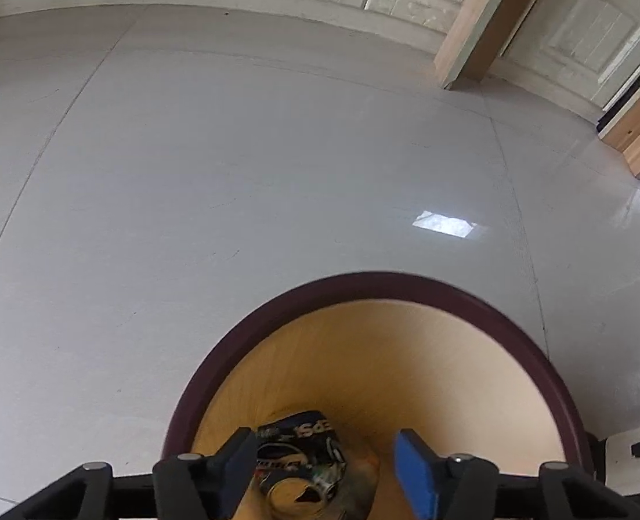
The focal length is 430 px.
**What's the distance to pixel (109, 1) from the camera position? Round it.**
Approximately 0.80 m

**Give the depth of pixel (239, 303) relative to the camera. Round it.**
Approximately 0.49 m

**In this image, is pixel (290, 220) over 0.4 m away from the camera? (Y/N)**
Y

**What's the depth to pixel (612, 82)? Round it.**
Approximately 0.87 m

